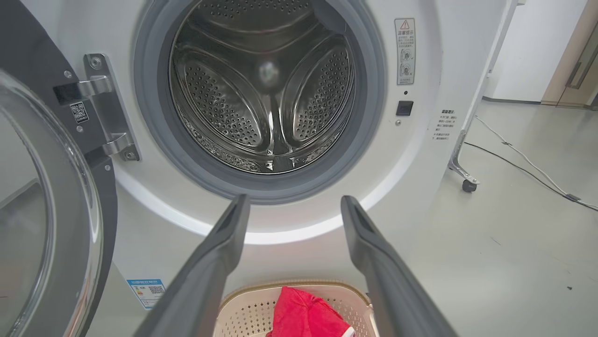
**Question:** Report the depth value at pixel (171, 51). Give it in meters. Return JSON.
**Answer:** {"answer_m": 0.294}

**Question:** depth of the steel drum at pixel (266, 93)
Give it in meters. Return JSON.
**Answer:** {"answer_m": 0.363}

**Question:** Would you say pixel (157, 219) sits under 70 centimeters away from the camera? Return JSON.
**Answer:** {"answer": true}

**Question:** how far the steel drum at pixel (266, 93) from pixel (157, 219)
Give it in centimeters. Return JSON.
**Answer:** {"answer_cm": 26.8}

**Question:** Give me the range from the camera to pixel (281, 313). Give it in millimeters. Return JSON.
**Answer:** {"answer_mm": 404}

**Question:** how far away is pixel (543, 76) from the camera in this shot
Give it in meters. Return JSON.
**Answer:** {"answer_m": 2.414}

